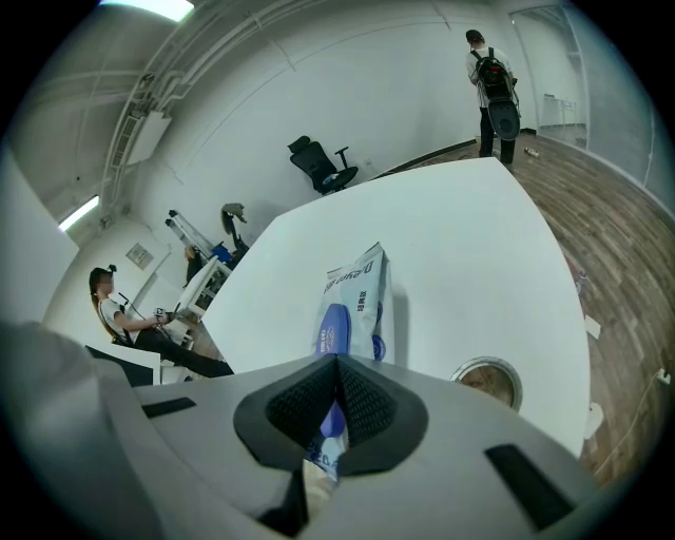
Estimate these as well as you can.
Input: In this picture, how far from the camera is the surface at (193, 321)? (in feet)
Output: 7.3ft
Input: Distance to the surface at (417, 154) exceeds distance to the surface at (412, 361) by how much? (in feet)
Output: 6.1ft
Input: How far away from the viewer does the surface at (341, 205) sit? (in feet)
Output: 1.5ft
